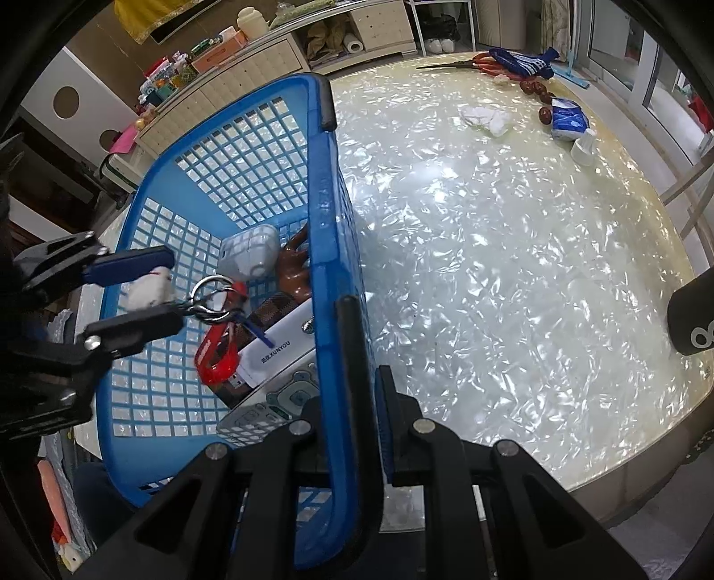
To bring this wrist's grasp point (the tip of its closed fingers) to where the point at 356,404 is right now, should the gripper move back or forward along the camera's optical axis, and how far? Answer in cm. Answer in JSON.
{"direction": "back", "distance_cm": 6.3}

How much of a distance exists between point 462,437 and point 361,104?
1.333 feet

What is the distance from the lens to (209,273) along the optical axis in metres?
0.239

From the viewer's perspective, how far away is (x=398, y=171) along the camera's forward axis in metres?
0.253

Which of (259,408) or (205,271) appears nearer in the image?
(259,408)

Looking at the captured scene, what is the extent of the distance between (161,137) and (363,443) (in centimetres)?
201.4

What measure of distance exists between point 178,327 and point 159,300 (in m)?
0.017

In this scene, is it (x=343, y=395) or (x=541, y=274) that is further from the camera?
(x=541, y=274)

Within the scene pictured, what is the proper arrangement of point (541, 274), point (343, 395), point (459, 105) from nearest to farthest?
point (343, 395)
point (541, 274)
point (459, 105)

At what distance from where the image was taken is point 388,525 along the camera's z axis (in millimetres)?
161

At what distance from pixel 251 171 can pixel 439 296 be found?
0.641ft

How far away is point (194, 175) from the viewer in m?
0.198

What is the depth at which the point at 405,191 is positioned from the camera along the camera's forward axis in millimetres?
243

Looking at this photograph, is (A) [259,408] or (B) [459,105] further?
(B) [459,105]

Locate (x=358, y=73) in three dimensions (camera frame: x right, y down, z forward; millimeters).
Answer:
(-3, -394, 345)

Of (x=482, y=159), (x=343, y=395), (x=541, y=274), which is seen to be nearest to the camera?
(x=343, y=395)

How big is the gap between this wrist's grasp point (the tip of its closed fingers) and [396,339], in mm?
82

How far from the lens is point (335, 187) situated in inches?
3.64

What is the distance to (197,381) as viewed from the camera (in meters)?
0.196

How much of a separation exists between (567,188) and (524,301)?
0.453ft

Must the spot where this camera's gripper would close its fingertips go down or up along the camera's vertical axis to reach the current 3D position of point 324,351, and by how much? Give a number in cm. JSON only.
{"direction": "up", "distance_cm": 2.3}

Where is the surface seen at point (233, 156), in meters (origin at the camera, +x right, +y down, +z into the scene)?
(-0.109, -0.127, 0.192)

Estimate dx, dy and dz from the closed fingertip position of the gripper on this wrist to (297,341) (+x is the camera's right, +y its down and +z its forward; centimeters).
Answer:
(-4.4, -1.1, 5.3)

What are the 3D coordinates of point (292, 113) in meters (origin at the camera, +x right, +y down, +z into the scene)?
(-0.051, -0.144, 0.165)

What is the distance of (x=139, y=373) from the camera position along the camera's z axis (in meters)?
0.146

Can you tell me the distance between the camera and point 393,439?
0.236 ft

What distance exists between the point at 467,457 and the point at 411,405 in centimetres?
2.7
